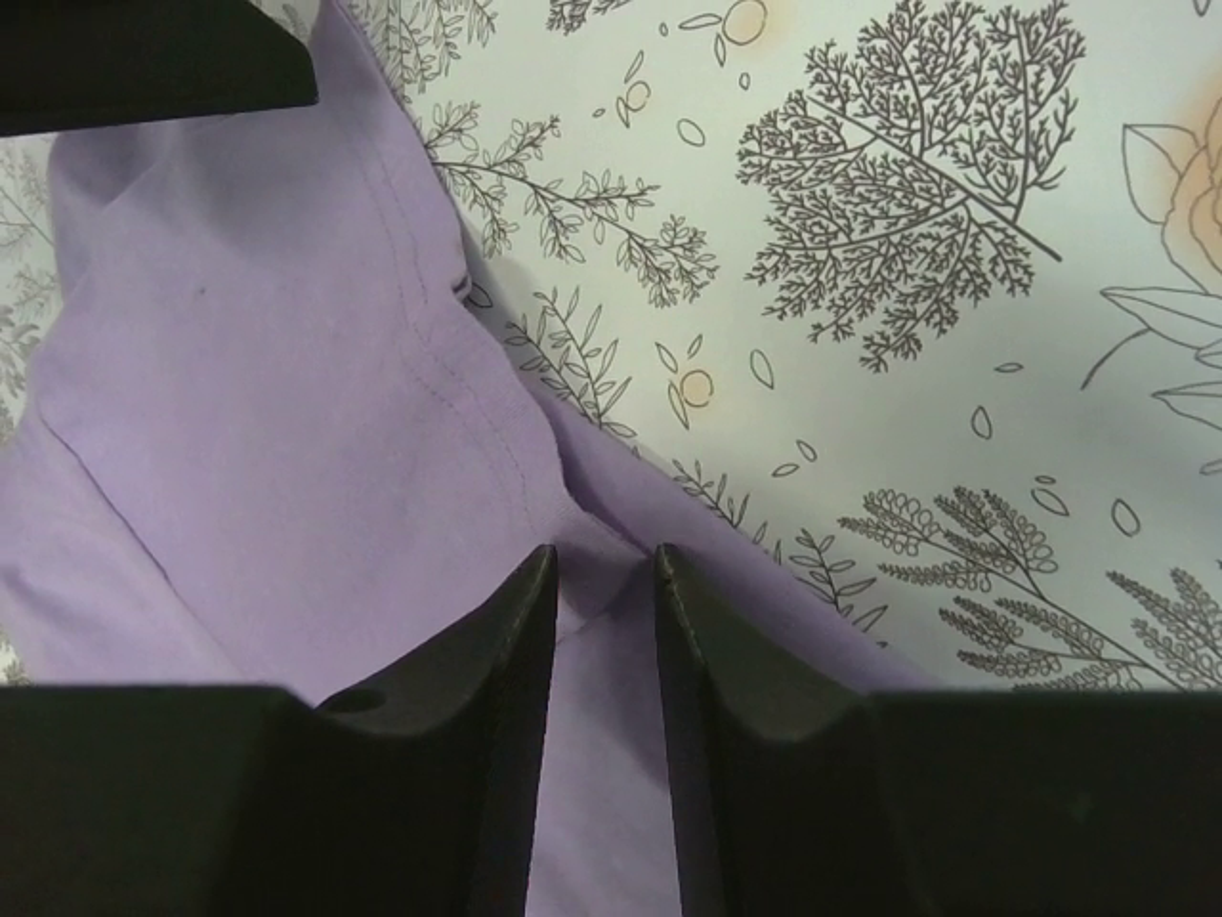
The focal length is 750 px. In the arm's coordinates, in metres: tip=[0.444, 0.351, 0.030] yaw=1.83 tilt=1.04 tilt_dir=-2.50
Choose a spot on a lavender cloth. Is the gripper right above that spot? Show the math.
Lavender cloth: at (602, 574)
Going straight down, the gripper lands at: (616, 562)
Gap right in the image ≈ -0.004 m
Gap up in the image ≈ -0.003 m
Image right, in the arm's axes = (cos(yaw), sin(yaw)) = (cos(1.83), sin(1.83)) = (-0.256, 0.967)
Image up, in the arm's axes = (-sin(yaw), cos(yaw)) = (-0.967, -0.256)
Move = gap right · image right + gap up · image up = -0.004 · (-0.256, 0.967) + (-0.003) · (-0.967, -0.256) = (0.004, -0.003) m
Target = tip + move = (0.444, 0.351) + (0.004, -0.003) = (0.448, 0.348) m
Length of the move = √(0.004² + (-0.003)²) = 0.005 m
Lined up (within 0.02 m)? 0.005 < 0.02, so yes
